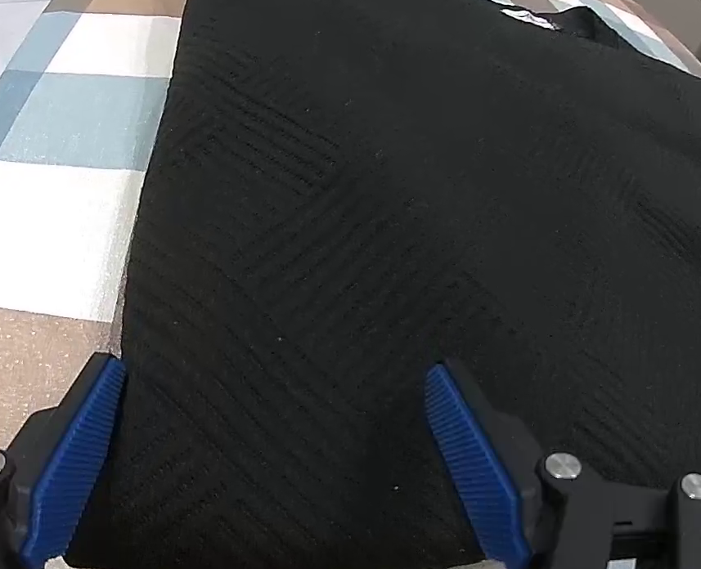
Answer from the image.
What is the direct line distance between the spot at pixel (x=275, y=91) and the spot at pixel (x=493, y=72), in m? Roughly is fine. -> 0.15 m.
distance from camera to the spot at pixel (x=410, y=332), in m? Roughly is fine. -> 0.15 m.
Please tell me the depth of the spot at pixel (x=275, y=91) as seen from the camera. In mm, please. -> 194 mm.
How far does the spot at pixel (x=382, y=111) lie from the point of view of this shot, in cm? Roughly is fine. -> 21 cm.
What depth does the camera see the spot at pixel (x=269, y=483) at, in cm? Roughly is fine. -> 12 cm.
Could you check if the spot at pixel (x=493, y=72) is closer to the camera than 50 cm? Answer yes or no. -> Yes.
